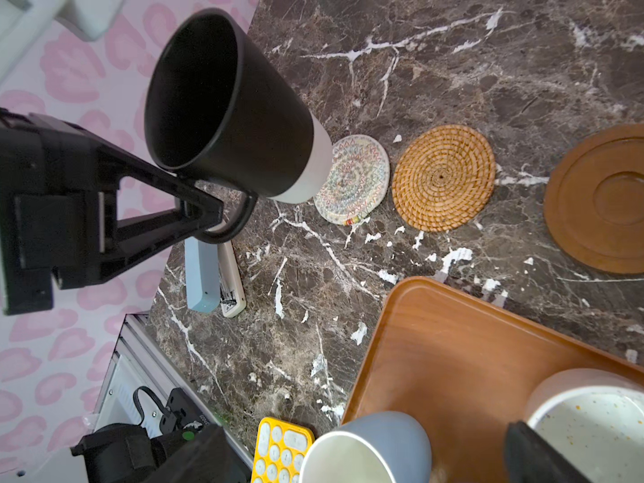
Compared with the fingertips, the black mug near (233, 107) sits off to the side by 6.7 cm to the left.
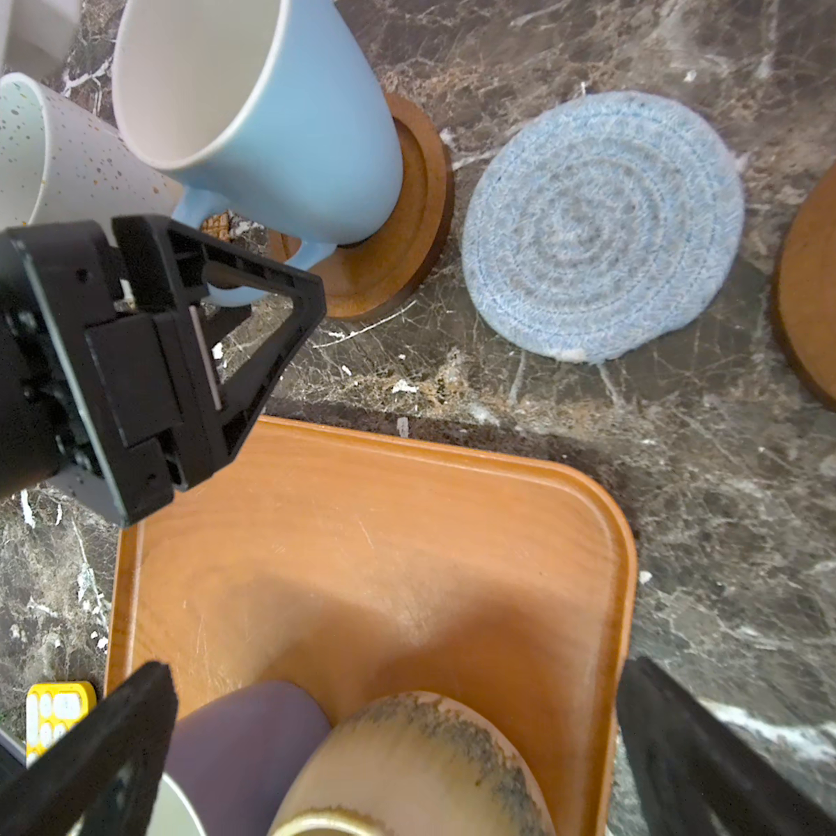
Compared with the fingertips, the light-blue ceramic mug near (279, 108) sits off to the side by 3.7 cm to the left.
